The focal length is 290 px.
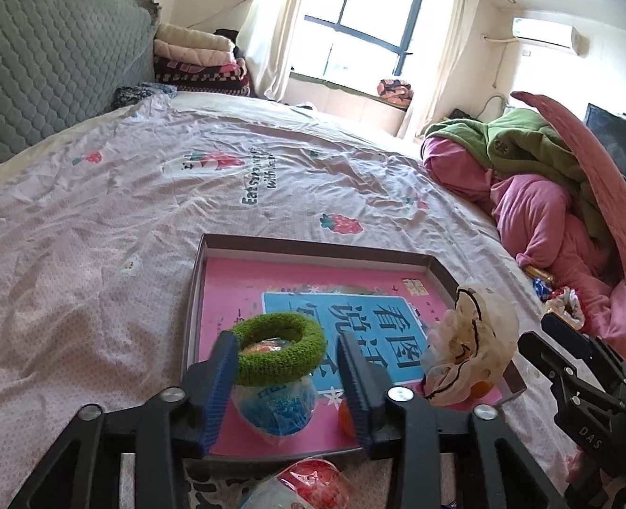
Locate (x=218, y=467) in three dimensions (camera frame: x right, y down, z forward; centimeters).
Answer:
(-5.1, 12.0, 12.5)

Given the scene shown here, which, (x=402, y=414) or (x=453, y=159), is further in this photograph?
(x=453, y=159)

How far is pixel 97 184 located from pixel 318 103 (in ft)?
8.768

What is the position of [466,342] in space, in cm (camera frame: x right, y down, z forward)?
(13.1, 7.2, 21.3)

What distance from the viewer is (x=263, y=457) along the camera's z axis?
126mm

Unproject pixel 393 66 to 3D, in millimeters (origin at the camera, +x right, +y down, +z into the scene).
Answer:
(1047, -2342, 2981)

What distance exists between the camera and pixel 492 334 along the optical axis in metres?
0.189

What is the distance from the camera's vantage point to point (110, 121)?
1.882 feet

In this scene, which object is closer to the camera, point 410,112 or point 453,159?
point 453,159

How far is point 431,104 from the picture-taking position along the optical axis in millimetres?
2514

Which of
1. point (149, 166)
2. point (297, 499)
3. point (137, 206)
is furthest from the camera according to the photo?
point (149, 166)

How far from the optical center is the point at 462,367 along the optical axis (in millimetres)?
185

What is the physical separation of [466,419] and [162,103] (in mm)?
1016

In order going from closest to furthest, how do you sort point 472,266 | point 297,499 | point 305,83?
point 297,499 < point 472,266 < point 305,83

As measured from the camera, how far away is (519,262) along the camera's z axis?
1.877ft

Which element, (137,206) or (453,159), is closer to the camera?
(137,206)

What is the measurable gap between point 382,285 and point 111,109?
1.196 m

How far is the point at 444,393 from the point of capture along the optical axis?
7.55 inches

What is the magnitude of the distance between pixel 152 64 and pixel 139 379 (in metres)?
1.799

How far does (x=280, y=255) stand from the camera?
12.75 inches

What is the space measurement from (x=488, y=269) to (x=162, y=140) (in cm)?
70.9

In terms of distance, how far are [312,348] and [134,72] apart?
1520mm

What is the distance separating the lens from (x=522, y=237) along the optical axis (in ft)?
1.979
